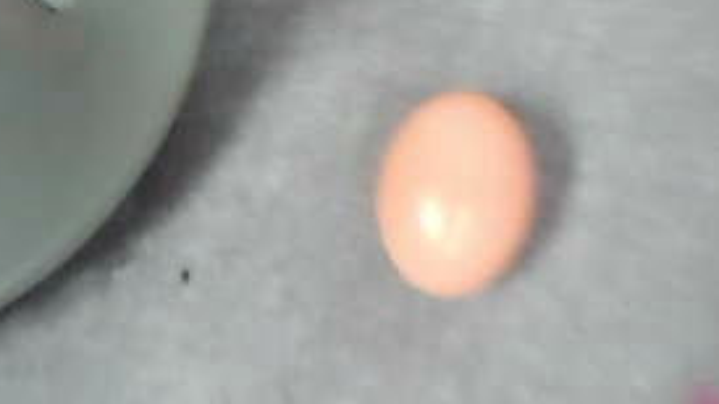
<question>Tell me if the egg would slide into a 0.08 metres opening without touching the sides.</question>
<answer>yes</answer>
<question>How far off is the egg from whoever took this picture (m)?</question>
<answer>~0.318 metres</answer>
